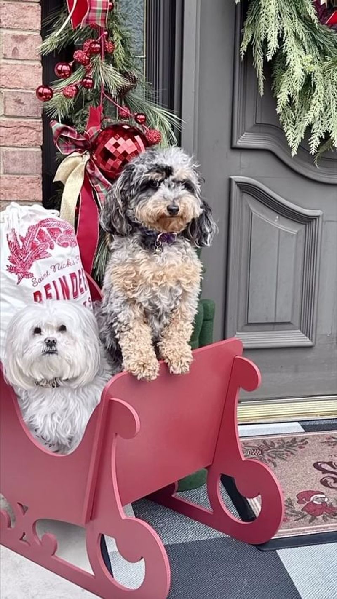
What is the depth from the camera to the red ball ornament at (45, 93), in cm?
177.1
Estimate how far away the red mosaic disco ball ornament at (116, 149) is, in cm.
179.0
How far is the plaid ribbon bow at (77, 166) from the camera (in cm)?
184.2
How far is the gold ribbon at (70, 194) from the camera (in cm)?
184.2
